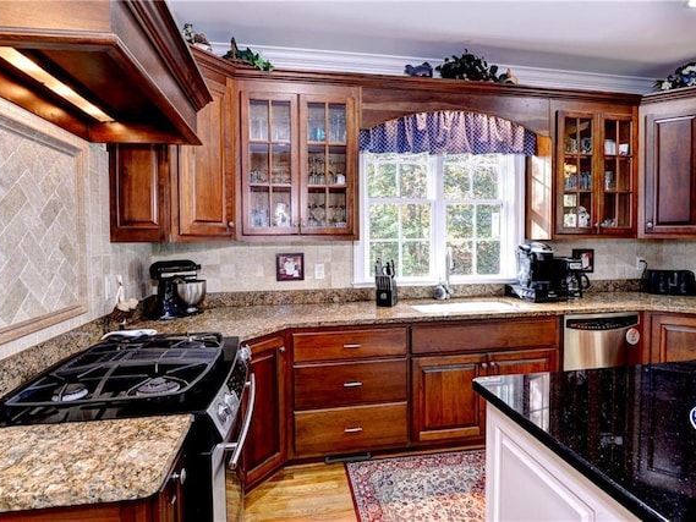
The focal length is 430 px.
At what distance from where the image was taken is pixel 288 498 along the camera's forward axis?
7.30 feet

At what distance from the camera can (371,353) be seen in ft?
8.29

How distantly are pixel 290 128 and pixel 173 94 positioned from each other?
1.34 m

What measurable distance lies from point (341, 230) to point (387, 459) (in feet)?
4.70

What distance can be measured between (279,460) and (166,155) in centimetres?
175

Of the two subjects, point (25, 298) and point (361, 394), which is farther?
point (361, 394)

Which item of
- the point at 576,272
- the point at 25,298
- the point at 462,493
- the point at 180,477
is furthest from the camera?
the point at 576,272

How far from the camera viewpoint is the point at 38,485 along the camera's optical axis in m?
0.85

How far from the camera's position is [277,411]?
2.37m

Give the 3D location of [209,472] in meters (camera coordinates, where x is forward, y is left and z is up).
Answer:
(1.18, 0.38, -0.58)

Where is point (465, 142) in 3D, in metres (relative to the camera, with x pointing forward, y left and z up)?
(2.98, -0.81, 0.82)

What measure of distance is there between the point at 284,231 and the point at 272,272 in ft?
1.42

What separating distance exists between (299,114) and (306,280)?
1120mm

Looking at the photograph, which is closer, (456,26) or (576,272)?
(456,26)

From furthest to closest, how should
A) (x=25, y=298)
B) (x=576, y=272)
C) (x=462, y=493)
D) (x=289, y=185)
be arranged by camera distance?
(x=576, y=272)
(x=289, y=185)
(x=462, y=493)
(x=25, y=298)

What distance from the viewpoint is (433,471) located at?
2.47 metres

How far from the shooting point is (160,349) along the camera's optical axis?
1707mm

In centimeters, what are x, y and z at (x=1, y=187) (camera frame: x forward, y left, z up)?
(137, 112, 24)

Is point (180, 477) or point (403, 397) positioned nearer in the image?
point (180, 477)

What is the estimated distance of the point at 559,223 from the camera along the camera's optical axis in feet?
10.2

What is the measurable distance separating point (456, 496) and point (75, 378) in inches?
74.0

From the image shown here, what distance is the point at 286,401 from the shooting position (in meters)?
2.41

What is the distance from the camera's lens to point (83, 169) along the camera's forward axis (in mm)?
1891
